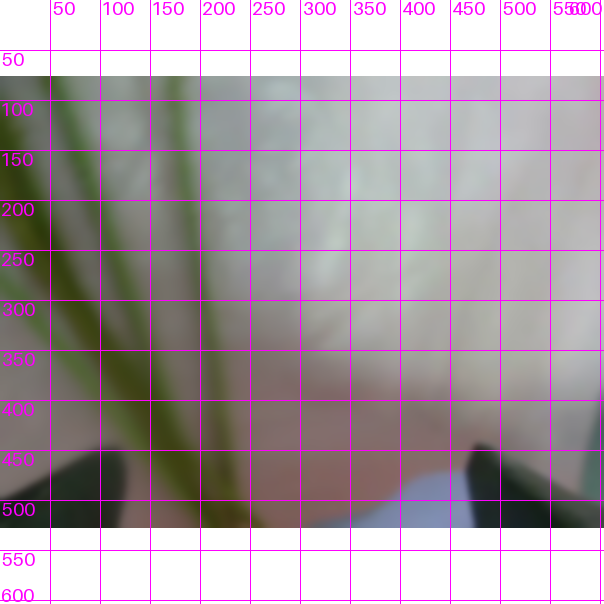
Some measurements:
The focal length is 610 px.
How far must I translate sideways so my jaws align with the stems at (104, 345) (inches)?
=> The lateral shift required before the jaws line up with the stems at (104, 345) is 2.4 in left.
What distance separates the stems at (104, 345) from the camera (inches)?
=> Along the camera's viewing axis, the stems at (104, 345) is 7.5 in out.
